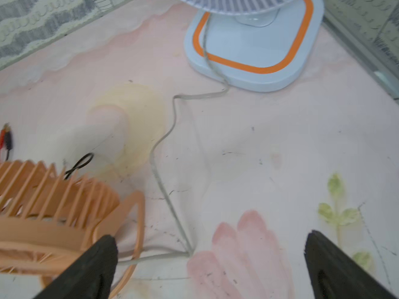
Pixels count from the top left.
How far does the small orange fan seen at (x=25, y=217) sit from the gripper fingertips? 6.3 inches.
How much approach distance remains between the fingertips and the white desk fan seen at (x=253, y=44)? 10.1 inches.
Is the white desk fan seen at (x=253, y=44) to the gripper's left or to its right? Right.
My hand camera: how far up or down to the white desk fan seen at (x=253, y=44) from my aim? Up 2.2 inches.
